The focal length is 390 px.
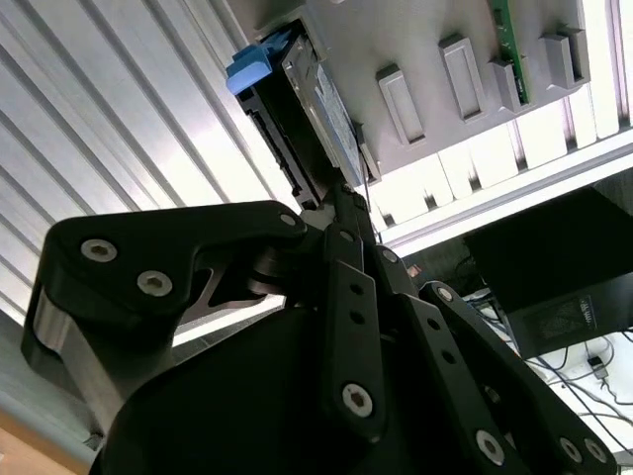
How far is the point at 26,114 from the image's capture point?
30.8 centimetres

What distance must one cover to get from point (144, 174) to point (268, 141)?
218 mm

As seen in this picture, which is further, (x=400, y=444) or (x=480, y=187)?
(x=480, y=187)

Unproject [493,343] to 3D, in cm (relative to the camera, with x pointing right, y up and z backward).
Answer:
(4.6, -2.8, -10.1)

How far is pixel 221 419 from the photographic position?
0.061 meters

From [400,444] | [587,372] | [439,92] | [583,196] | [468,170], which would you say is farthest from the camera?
[587,372]

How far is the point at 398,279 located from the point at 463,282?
1423 millimetres

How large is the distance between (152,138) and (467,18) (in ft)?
0.822

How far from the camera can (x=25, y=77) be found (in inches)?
11.55

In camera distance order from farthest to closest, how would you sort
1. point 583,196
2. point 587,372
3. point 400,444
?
point 587,372
point 583,196
point 400,444

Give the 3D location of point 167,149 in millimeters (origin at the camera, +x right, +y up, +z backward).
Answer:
(-123, 71, -323)

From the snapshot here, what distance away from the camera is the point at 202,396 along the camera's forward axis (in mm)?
63

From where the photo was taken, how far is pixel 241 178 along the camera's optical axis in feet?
1.103

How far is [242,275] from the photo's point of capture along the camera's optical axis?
11.0 cm

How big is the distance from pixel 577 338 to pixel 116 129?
1202mm

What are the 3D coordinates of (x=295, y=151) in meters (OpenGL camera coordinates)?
(-0.008, 0.034, -0.161)

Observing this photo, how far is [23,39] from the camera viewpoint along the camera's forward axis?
0.916 feet

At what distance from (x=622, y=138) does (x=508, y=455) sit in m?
0.344

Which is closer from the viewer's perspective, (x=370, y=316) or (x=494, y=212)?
(x=370, y=316)

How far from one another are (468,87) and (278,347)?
10.39 inches

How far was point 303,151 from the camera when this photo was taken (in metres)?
0.161

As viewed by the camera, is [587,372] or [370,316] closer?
[370,316]

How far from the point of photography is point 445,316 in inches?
4.34
